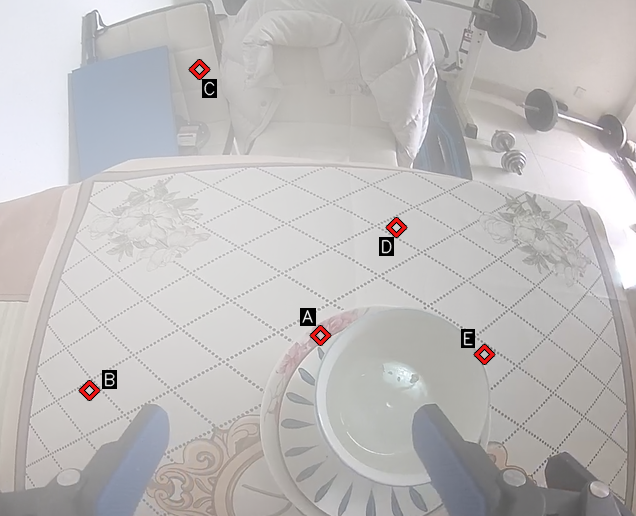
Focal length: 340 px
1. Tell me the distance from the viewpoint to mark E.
32.6 centimetres
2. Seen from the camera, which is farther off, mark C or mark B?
Mark C
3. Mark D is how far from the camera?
40.5 centimetres
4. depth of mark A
29.0 centimetres
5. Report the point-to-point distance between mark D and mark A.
18.2 centimetres
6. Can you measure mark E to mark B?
44.4 centimetres
